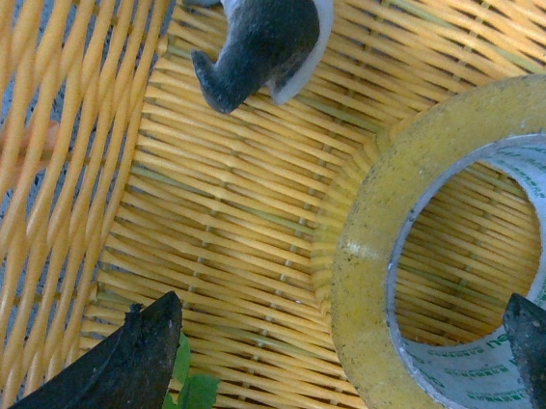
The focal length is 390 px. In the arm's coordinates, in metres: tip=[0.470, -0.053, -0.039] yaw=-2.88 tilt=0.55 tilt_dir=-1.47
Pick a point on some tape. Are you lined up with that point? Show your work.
Tape: at (381, 289)
Going straight down, the gripper lands at: (342, 307)
Error right in the image ≈ 0.009 m
Error up in the image ≈ 0.005 m
Image right, in the arm's axes = (cos(yaw), sin(yaw)) = (cos(-2.88), sin(-2.88)) = (-0.966, -0.259)
Image up, in the arm's axes = (-sin(yaw), cos(yaw)) = (0.259, -0.966)
Move = error right × image right + error up × image up = 0.009 × (-0.966, -0.259) + 0.005 × (0.259, -0.966) = (-0.007, -0.007) m
New position = tip + move = (0.470, -0.053) + (-0.007, -0.007) = (0.463, -0.060) m
Distance to move = √((-0.007)² + (-0.007)²) = 0.010 m
Lined up (within 0.02 m)? 0.010 < 0.02, so yes
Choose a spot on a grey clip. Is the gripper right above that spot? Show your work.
Grey clip: at (261, 43)
Going straight down, the gripper lands at: (342, 307)
Error right in the image ≈ -0.024 m
Error up in the image ≈ 0.065 m
Image right, in the arm's axes = (cos(yaw), sin(yaw)) = (cos(-2.88), sin(-2.88)) = (-0.966, -0.259)
Image up, in the arm's axes = (-sin(yaw), cos(yaw)) = (0.259, -0.966)
Move = error right × image right + error up × image up = -0.024 × (-0.966, -0.259) + 0.065 × (0.259, -0.966) = (0.040, -0.057) m
New position = tip + move = (0.470, -0.053) + (0.040, -0.057) = (0.510, -0.110) m
Distance to move = √(0.040² + (-0.057)²) = 0.070 m
Lined up (within 0.02 m)? 0.070 ≥ 0.02, so no
